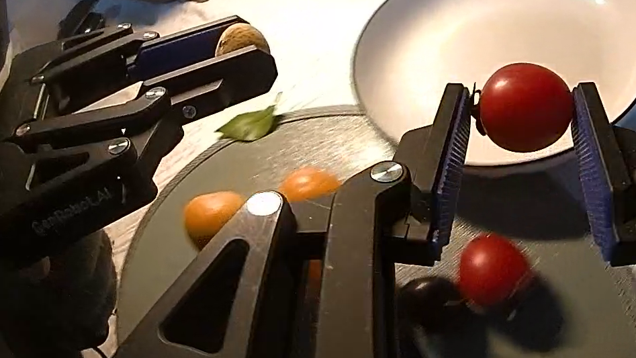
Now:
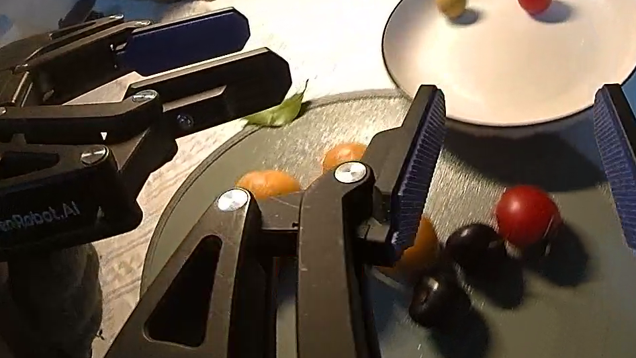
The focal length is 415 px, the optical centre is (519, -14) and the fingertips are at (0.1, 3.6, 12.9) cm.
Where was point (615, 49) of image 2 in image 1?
[620, 64]
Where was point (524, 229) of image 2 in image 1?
[489, 287]
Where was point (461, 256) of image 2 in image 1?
[415, 310]
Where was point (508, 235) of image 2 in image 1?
[470, 292]
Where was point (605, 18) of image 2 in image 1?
[609, 27]
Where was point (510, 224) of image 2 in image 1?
[472, 280]
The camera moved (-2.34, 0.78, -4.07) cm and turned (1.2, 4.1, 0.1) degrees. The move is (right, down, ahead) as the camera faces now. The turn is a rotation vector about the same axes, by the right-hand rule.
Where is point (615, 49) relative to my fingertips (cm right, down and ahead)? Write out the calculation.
In image 1: (620, 64)
Lens distortion: small
Without the rotation = (620, 64) rotated by (-1.2, -4.1, -0.1) degrees = (590, 72)
Disparity in x = 590 - 615 = -25 px
Pixels from centre = 590 - 519 = 71 px
Depth = (focal length * move right - pixels from centre * move ahead) / disparity = (415 * (-2.34) - 71 * (-4.07)) / (-25) = (-971.1 - (-288.97)) / (-25) = -682.13 / (-25) = 27.3 cm
Right of the camera: about 6.5 cm
Down from the camera: about 4.3 cm
Offset = (right, down, depth) - fingertips = (6.5, 4.3, 27.3) - (0.1, 3.6, 12.9) = (6.4, 0.7, 14.4) cm
If I closed now, would that point be between the fingertips? no
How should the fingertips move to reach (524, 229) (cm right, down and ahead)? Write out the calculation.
In image 1: (489, 287)
Lens distortion: too large to triangulate
Depth by eye: about 16.2 cm
Right of the camera: about 0.2 cm
Down from the camera: about 10.8 cm
Offset = (right, down, depth) - fingertips = (0.2, 10.8, 16.2) - (0.1, 3.6, 12.9) = (0.1, 7.2, 3.3) cm
If I closed now, would that point be between the fingertips? no
